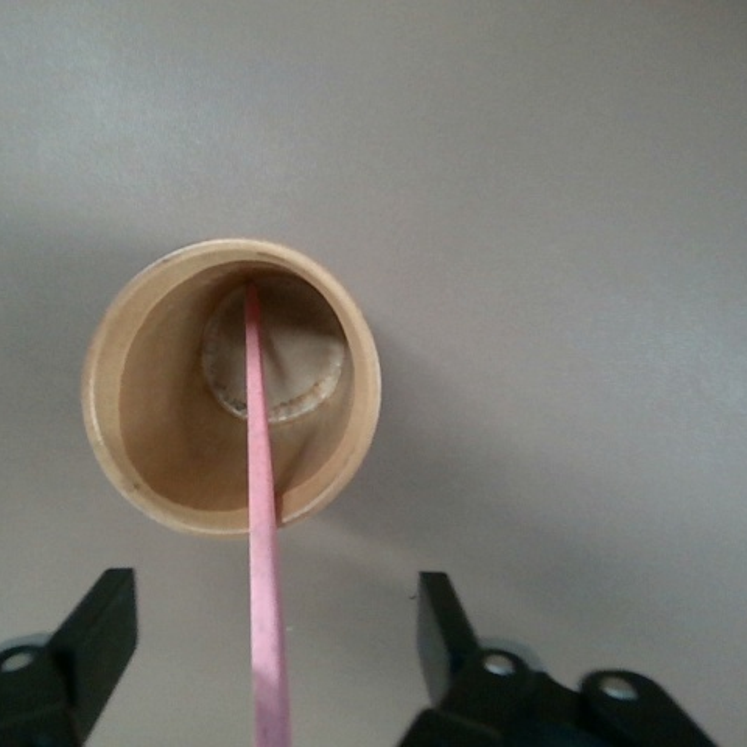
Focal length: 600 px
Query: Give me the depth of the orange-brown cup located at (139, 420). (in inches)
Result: The camera is 7.2 inches from the orange-brown cup located at (139, 420).
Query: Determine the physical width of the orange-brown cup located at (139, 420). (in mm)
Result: Something like 79 millimeters.
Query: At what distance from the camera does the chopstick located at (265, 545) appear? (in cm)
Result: About 15.3 centimeters.
